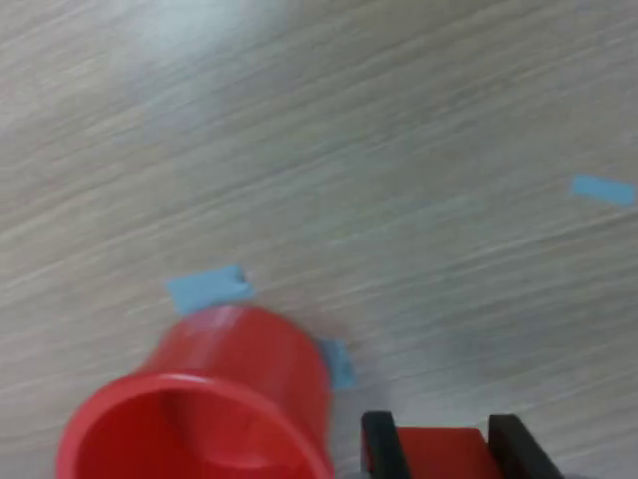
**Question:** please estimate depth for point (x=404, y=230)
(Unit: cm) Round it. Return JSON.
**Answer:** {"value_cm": 24}

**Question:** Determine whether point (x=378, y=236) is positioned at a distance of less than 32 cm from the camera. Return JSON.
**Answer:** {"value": true}

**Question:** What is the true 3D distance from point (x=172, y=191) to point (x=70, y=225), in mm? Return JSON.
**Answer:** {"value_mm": 47}

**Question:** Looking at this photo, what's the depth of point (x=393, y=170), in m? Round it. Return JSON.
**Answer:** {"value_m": 0.23}

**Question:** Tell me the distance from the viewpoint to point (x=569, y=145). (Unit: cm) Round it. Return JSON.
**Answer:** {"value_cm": 22}

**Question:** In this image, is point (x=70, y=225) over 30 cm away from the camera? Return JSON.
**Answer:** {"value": false}

